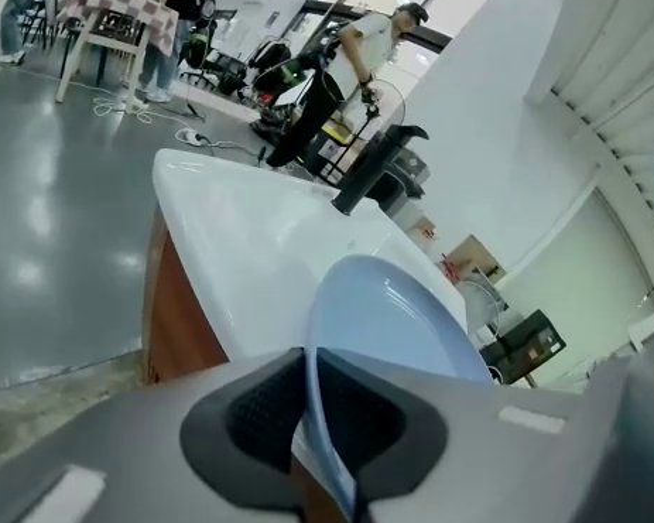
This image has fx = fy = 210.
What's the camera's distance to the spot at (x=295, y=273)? 19.2 cm
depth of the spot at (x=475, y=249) 210.8 cm
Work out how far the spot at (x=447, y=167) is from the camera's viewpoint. 209.8 cm
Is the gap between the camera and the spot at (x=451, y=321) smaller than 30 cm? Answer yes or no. yes
